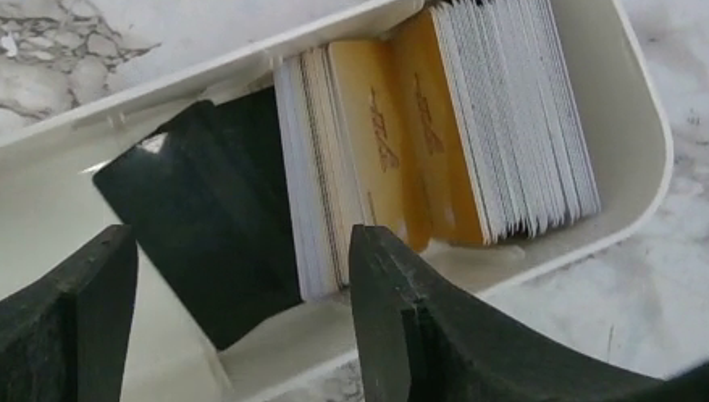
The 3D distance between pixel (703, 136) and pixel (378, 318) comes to 0.286 m.
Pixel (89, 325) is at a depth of 0.102 m.
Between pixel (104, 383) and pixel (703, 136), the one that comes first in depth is pixel (104, 383).
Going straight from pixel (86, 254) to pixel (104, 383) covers 0.021 m.
